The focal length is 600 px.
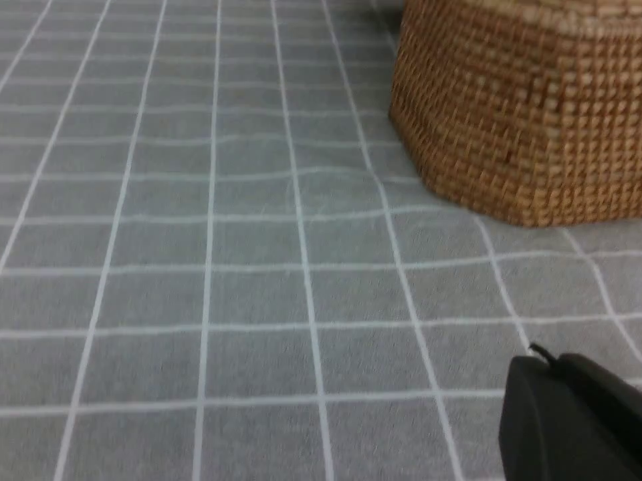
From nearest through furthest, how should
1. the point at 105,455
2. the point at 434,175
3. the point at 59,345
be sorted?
the point at 105,455, the point at 59,345, the point at 434,175

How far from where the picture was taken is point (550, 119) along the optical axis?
28.7 cm

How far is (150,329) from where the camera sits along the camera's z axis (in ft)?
0.831

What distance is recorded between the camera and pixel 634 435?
88mm

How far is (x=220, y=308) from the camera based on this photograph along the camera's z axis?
10.43 inches

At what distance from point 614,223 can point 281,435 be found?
0.222 metres

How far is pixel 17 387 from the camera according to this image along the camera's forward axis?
0.227m

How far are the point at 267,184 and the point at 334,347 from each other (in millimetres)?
116

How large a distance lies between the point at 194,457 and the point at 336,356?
7.0 cm

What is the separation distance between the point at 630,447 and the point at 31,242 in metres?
0.271

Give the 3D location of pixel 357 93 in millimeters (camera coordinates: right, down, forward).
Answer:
(25, -103, 423)

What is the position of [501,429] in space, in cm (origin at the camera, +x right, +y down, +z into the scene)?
(3.5, 3.7, 11.8)

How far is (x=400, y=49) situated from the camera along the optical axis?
0.375 m

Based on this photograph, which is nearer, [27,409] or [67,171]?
[27,409]

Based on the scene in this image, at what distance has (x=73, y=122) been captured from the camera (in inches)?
14.50

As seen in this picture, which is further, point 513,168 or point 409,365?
point 513,168

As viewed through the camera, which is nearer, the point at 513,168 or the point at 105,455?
the point at 105,455

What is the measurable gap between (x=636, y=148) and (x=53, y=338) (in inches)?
11.31

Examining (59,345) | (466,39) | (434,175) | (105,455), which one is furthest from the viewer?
(434,175)

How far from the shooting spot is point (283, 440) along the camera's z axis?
0.221 m

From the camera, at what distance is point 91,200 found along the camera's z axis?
31.3 centimetres

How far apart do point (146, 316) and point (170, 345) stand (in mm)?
19

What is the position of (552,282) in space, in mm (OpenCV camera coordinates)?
(112, 21, 294)
